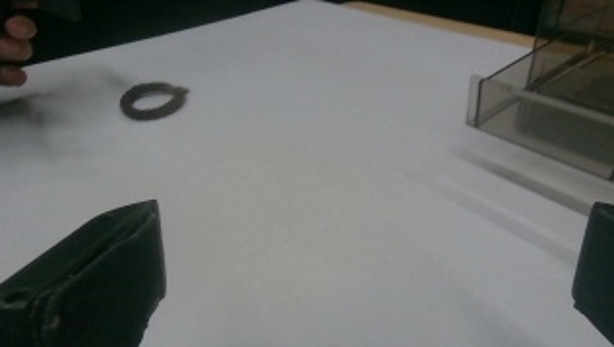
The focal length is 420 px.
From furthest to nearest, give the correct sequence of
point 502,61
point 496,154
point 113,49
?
point 113,49 > point 502,61 > point 496,154

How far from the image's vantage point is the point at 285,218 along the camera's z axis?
23.5 cm

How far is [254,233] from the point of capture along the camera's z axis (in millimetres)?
226

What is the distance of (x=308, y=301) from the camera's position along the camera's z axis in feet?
0.607

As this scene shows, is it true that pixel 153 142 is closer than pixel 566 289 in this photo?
No

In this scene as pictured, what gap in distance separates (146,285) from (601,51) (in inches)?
10.14

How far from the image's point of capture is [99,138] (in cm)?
33.8

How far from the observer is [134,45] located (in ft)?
1.794

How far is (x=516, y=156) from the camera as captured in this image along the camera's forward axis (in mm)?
266

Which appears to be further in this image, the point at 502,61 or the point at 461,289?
the point at 502,61

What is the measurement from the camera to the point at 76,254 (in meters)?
0.068

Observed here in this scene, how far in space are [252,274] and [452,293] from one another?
93mm

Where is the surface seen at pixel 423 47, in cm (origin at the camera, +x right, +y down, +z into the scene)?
(12.6, -13.5, 45.4)

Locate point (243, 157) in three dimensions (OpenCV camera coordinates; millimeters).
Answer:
(-44, -10, 295)

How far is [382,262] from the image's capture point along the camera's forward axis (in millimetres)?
200

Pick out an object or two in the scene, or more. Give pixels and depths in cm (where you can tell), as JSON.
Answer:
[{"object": "ring", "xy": [153, 99]}, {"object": "drawer", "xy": [593, 126], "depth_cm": 17.9}]

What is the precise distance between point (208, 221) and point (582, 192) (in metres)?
0.212

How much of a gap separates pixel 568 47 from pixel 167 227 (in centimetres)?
25.2
